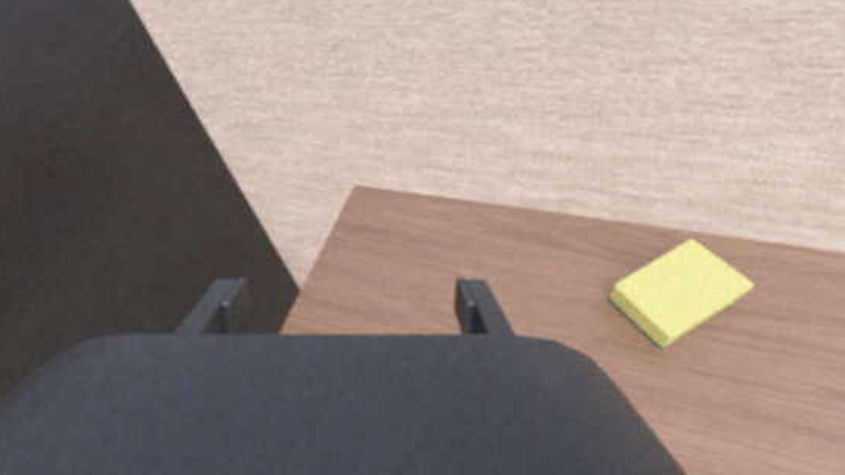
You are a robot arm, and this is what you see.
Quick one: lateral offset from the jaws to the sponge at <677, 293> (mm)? 319 mm right
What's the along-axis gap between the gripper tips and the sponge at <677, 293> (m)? around 0.274 m
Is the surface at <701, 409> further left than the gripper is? no
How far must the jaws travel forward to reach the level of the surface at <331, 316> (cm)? around 34.2 cm
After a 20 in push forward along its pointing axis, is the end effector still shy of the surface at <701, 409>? no
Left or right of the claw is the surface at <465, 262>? right
